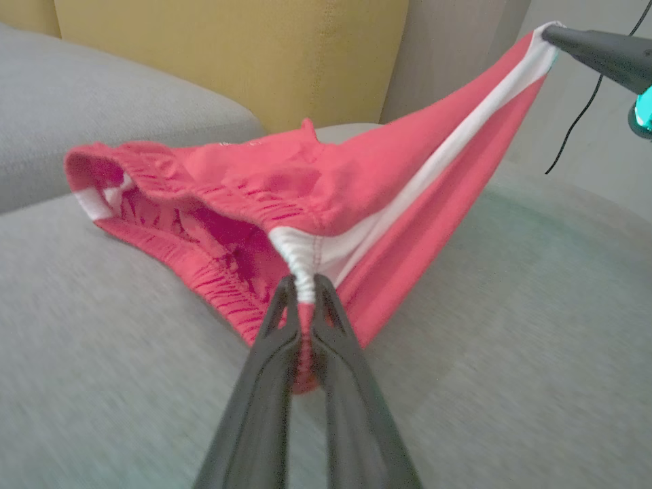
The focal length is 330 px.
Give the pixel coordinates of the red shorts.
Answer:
[343,176]

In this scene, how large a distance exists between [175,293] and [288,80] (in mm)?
565

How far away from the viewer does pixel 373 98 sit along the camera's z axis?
0.705 meters

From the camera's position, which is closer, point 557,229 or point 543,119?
point 557,229

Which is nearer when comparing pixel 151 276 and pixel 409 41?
pixel 151 276

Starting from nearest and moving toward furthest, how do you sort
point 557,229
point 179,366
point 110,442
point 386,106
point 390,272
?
point 110,442 < point 179,366 < point 390,272 < point 557,229 < point 386,106

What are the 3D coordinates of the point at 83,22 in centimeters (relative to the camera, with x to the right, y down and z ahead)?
(-75.0, -69.3, 97.8)

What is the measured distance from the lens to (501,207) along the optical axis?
1.106 ft

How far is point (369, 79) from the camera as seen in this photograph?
67.5 centimetres

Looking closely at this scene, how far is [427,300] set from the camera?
0.640 feet

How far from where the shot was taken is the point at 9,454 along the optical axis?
0.321 ft

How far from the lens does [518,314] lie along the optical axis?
20.0 centimetres

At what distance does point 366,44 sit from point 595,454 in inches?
26.27

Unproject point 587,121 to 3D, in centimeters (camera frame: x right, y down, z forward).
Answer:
(65.7, -30.9, 86.8)

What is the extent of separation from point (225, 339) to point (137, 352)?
0.039 meters

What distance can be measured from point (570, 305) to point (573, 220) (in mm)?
172

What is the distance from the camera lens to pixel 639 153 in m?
0.819

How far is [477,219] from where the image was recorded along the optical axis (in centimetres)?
30.1

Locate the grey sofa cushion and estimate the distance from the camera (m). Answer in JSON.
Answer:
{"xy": [5, 353], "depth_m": 0.131}
